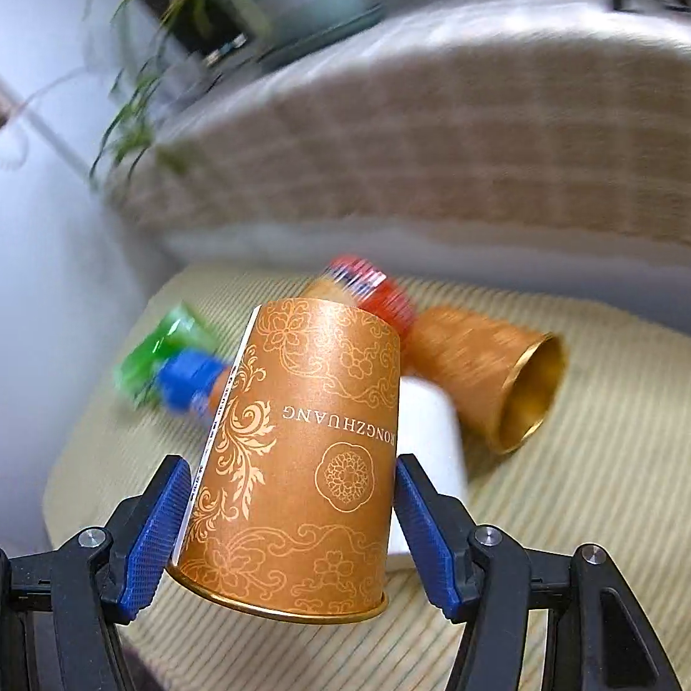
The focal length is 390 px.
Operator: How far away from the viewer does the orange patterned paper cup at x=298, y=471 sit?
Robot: Estimated at 9.4 centimetres.
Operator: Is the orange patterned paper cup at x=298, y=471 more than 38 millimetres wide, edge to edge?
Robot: Yes.
